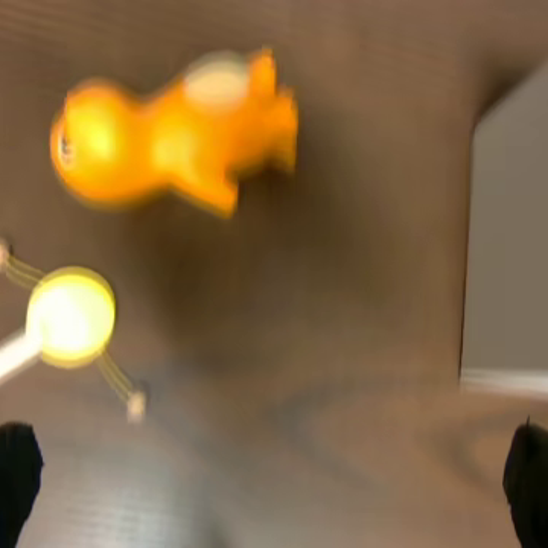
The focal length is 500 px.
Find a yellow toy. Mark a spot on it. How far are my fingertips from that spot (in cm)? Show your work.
Where the fingertips would meet: pixel (260, 449), depth: about 9.5 cm
Yellow toy: pixel (134, 149), depth: about 26.5 cm
Forward = object depth - fingertip depth = 26.5 - 9.5 = 17.0 cm
Right of the fingertips: about -6.9 cm
Down from the fingertips: about -10.1 cm
Straight-line distance = sqrt(forward^2 + right^2 + down^2) = sqrt(17.0^2 + (-6.9)^2 + (-10.1)^2) = 20.9 cm
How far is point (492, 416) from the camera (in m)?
0.324
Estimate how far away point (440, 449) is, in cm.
31.5
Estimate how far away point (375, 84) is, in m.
0.361
